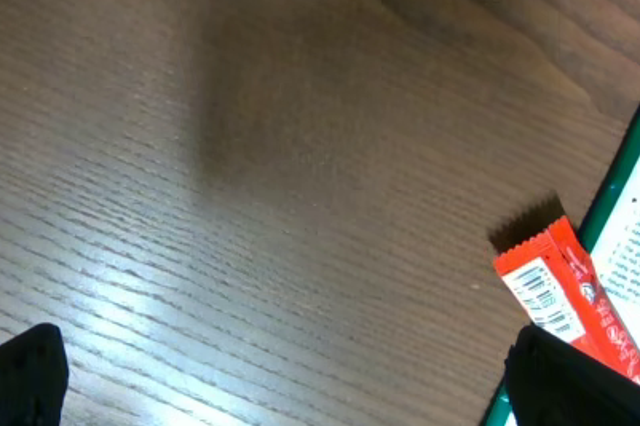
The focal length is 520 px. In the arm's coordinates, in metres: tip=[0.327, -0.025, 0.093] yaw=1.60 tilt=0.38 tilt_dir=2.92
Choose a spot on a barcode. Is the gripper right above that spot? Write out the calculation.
Barcode: pixel (532, 283)
Going straight down, the gripper lands at: (253, 236)
Error right in the picture ≈ 0.102 m
Error up in the picture ≈ -0.015 m
Picture right, in the arm's axes = (cos(yaw), sin(yaw)) = (cos(1.60), sin(1.60)) = (-0.029, 1.000)
Picture up, in the arm's axes = (-sin(yaw), cos(yaw)) = (-1.000, -0.029)
Move = error right × picture right + error up × picture up = 0.102 × (-0.029, 1.000) + (-0.015) × (-1.000, -0.029) = (0.012, 0.102) m
Goal = tip + move = (0.327, -0.025) + (0.012, 0.102) = (0.339, 0.077) m
Length of the move = √(0.012² + 0.102²) = 0.103 m
Lined up (within 0.02 m)? 0.103 ≥ 0.02, so no
